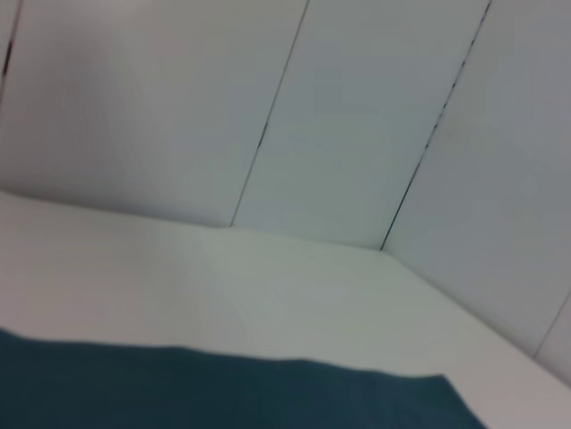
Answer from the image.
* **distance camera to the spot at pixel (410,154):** 110.0 cm
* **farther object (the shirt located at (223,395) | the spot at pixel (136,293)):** the spot at pixel (136,293)
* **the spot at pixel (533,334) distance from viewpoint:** 90.1 cm
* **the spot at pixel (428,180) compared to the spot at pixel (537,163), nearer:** the spot at pixel (537,163)
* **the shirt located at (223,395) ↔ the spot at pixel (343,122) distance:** 61.9 cm
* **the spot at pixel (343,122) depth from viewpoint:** 99.3 cm
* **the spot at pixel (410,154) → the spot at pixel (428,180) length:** 6.2 cm
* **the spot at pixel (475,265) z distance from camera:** 99.9 cm
